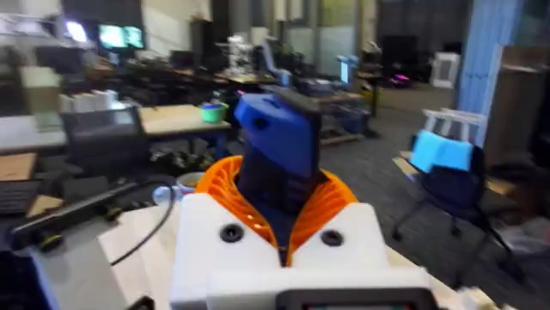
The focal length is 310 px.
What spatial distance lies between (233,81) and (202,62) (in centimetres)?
123.1

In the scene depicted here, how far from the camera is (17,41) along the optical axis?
412.4cm

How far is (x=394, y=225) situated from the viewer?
265.6 centimetres

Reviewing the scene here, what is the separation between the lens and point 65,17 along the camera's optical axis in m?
4.628

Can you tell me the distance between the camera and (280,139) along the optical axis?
16.2cm

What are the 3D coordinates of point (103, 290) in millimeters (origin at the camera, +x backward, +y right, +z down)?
(-312, -174, 139)

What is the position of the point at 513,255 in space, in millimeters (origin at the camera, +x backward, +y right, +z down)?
(-2121, 1587, 708)

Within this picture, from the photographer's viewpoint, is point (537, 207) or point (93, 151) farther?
point (537, 207)

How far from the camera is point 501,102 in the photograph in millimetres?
2312

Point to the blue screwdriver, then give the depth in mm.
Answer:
(275, 139), 162 mm

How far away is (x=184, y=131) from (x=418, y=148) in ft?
5.139

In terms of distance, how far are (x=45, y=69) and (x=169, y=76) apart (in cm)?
266.1

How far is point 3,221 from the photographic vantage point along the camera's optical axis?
811 millimetres

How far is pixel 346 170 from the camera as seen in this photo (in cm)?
382.1

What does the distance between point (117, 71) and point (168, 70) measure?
2.303ft

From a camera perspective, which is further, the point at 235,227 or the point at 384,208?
the point at 384,208

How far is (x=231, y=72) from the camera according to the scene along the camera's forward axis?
4.716m

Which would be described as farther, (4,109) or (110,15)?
(110,15)
